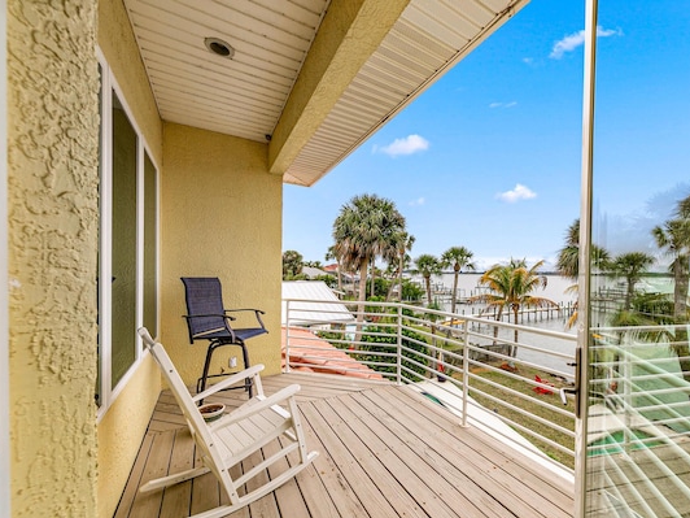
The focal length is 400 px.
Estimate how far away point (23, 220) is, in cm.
68.9
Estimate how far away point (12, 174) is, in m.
0.675
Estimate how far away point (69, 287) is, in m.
0.739
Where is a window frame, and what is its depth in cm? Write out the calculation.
Pixel: (107, 242)
Edge pixels: (99, 49), (99, 418)
Size in the image = 418 - 49 = 369 px
Physical size ≈ 150.0 cm
Depth = focal length * physical size / size in the image = 400 * 150.0 / 369 = 162.6 cm
